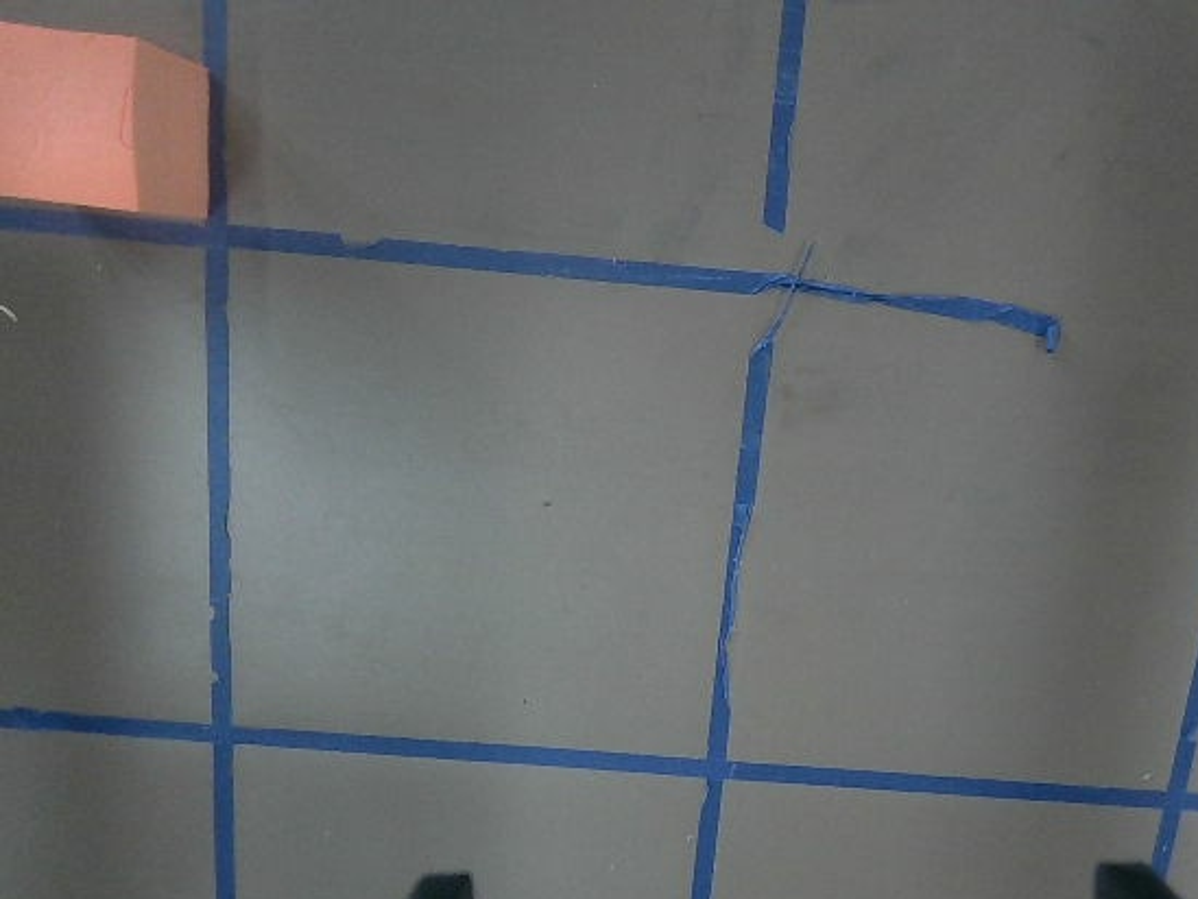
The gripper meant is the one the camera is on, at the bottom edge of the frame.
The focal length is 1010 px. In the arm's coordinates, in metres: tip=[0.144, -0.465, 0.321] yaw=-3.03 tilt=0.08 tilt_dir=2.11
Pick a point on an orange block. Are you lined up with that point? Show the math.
Orange block: at (103, 114)
Spot straight below the gripper: (710, 530)
Offset right in the picture ~ -0.226 m
Offset up in the picture ~ 0.176 m
Picture right, in the arm's axes = (cos(yaw), sin(yaw)) = (cos(-3.03), sin(-3.03)) = (-0.994, -0.111)
Picture up, in the arm's axes = (-sin(yaw), cos(yaw)) = (0.111, -0.994)
Move = offset right * picture right + offset up * picture up = -0.226 * (-0.994, -0.111) + 0.176 * (0.111, -0.994) = (0.244, -0.150) m
Target = tip + move = (0.144, -0.465) + (0.244, -0.150) = (0.388, -0.615) m
Length of the move = sqrt(0.244**2 + (-0.150)**2) = 0.286 m
Lined up (within 0.02 m)? 0.286 >= 0.02, so no
